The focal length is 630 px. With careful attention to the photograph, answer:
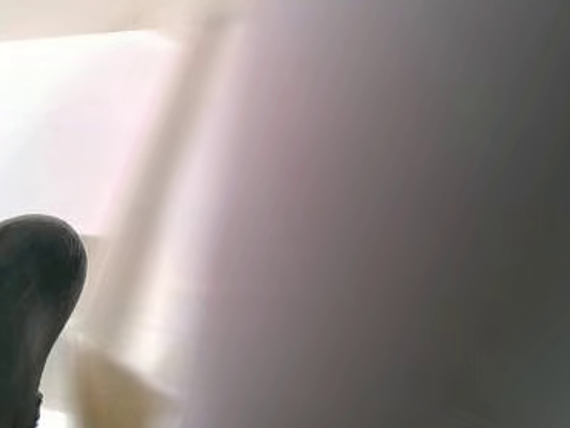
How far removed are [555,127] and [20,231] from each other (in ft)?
0.211

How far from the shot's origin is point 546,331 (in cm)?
6.5

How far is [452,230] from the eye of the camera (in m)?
0.066

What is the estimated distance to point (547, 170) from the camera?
6.1cm

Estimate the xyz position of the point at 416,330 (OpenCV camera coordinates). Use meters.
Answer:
(0.014, 0.012, 0.070)

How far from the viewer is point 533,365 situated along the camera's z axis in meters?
0.067

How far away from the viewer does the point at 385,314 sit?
0.236 ft

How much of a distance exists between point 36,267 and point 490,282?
0.051 meters

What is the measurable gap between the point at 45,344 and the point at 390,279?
0.165 ft

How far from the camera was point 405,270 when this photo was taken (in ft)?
0.230

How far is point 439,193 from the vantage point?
0.069 metres

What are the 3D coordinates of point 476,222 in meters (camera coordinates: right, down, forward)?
(0.019, 0.001, 0.065)

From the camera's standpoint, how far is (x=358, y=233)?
0.077 meters

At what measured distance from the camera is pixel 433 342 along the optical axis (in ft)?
0.226

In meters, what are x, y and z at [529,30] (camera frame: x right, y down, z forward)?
(0.031, -0.023, 0.082)
